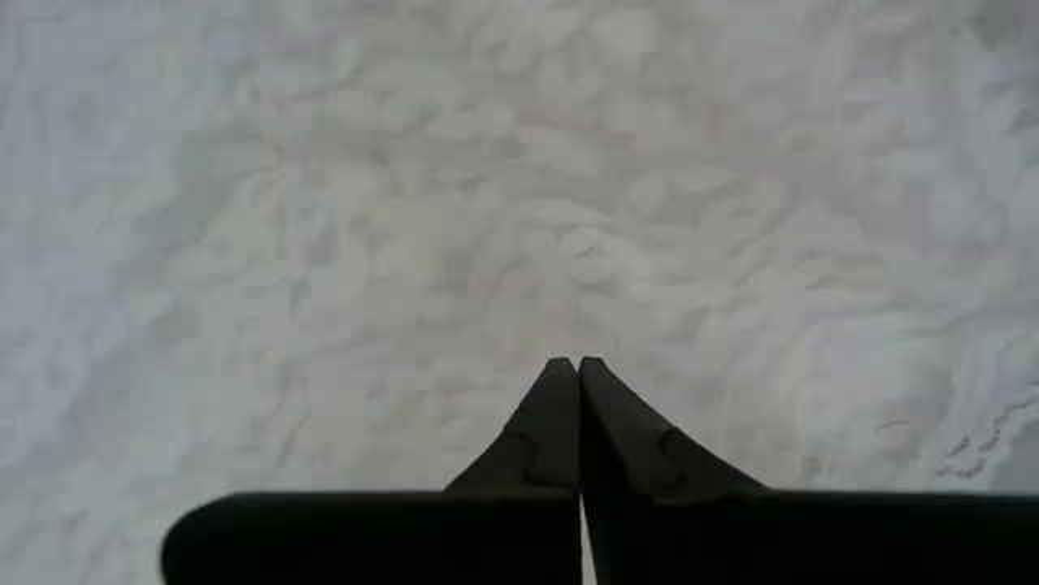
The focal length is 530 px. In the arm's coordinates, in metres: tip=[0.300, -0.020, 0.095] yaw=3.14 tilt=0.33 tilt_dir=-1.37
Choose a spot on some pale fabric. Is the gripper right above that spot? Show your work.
Pale fabric: at (359, 202)
Spot straight below the gripper: (568, 334)
Offset right in the image ≈ -0.079 m
Offset up in the image ≈ 0.050 m
Image right, in the arm's axes = (cos(yaw), sin(yaw)) = (cos(3.14), sin(3.14)) = (-1.000, 0.002)
Image up, in the arm's axes = (-sin(yaw), cos(yaw)) = (-0.002, -1.000)
Move = offset right * image right + offset up * image up = -0.079 * (-1.000, 0.002) + 0.050 * (-0.002, -1.000) = (0.079, -0.050) m
New position = tip + move = (0.300, -0.020) + (0.079, -0.050) = (0.379, -0.070) m
Distance to move = sqrt(0.079^2 + (-0.050)^2) = 0.093 m
Lined up (within 0.02 m)? 0.093 >= 0.02, so no
